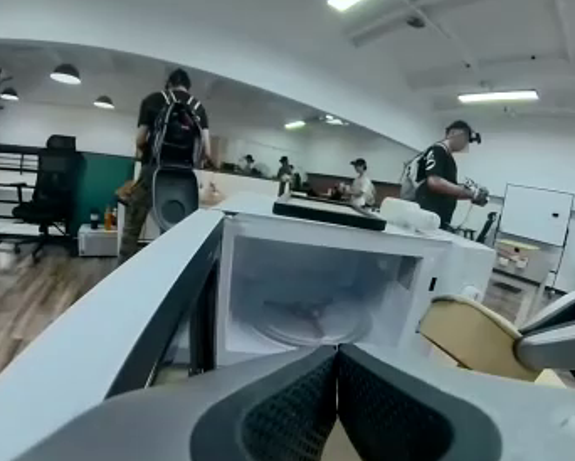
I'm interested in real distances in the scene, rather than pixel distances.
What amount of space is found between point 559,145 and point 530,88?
110.4 cm

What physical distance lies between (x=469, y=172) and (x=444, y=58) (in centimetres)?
229.0

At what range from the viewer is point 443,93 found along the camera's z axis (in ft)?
12.43

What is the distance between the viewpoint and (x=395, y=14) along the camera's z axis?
2.35 metres

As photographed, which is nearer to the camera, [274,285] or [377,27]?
[274,285]

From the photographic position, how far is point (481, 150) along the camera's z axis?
12.609ft

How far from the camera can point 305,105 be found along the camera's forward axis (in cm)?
339.0

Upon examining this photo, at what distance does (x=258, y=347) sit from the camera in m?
0.39

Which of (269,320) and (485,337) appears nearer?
(485,337)

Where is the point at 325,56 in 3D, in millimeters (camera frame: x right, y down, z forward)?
(470, -2563, 3233)

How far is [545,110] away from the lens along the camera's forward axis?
8.387 feet

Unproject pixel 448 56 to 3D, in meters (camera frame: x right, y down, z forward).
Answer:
(2.357, -2.701, 2.876)

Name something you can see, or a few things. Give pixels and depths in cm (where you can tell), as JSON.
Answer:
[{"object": "door", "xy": [86, 337]}, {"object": "microwave", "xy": [323, 280], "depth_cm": 61.4}, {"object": "container", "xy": [474, 333], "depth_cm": 16.2}]

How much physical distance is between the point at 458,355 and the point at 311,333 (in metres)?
0.29

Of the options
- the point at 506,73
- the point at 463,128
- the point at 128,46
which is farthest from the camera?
the point at 506,73

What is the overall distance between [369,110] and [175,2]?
3.20 meters

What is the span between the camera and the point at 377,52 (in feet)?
11.40

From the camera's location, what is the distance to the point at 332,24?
3073 millimetres
